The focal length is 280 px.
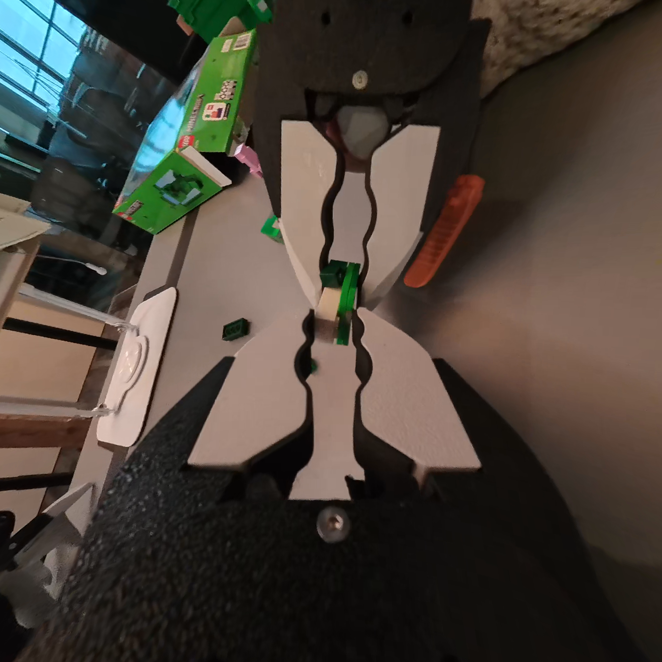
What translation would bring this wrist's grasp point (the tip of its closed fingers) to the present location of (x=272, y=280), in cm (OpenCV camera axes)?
(-5.9, -4.1, 13.2)

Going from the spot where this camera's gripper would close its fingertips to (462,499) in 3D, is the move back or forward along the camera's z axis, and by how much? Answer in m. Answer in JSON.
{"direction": "back", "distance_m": 0.087}

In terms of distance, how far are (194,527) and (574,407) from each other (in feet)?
0.467

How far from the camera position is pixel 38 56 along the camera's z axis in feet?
11.990

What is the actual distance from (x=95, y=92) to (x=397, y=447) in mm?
4192

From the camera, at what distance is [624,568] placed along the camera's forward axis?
96mm

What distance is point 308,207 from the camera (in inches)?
5.28

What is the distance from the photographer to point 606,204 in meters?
0.130

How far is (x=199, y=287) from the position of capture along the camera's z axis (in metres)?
0.373

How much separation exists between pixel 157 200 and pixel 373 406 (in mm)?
549

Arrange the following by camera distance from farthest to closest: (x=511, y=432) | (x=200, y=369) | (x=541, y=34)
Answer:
(x=200, y=369), (x=541, y=34), (x=511, y=432)

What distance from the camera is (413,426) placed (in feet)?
0.236

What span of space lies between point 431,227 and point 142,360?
413mm

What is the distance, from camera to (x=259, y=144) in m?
0.127

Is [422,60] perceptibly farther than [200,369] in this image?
No

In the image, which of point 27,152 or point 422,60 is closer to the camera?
point 422,60

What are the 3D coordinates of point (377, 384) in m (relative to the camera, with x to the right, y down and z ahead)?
(0.014, 0.016, 0.084)

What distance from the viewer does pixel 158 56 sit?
1.006 meters

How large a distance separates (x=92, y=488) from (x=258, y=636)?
0.509 metres

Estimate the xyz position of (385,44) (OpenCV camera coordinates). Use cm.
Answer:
(2.0, -10.7, 10.4)

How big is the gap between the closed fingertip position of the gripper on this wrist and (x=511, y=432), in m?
0.093

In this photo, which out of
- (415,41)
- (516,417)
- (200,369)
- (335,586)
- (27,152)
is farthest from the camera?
(27,152)

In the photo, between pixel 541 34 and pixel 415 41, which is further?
pixel 541 34

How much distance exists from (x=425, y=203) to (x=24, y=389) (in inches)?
155.18

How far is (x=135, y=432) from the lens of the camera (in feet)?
1.150

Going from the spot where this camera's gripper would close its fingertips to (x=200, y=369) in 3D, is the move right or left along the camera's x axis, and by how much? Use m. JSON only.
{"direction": "left", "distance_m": 0.146}

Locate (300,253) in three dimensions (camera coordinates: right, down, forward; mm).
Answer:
(-16, -40, 144)
